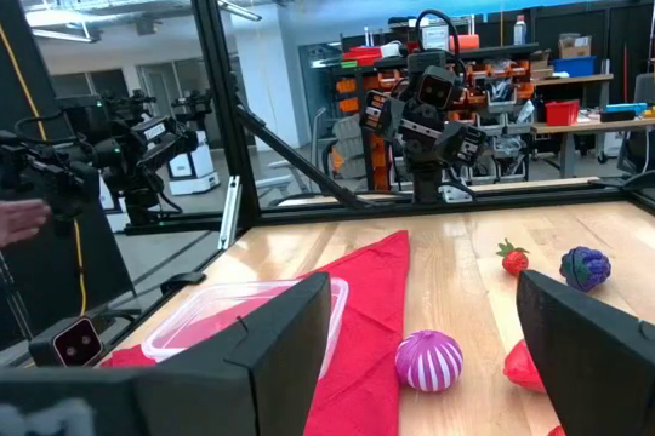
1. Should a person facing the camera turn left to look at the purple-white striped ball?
yes
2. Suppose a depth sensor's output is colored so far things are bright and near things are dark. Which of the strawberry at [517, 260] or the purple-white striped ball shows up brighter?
the strawberry
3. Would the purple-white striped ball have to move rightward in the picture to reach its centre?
no
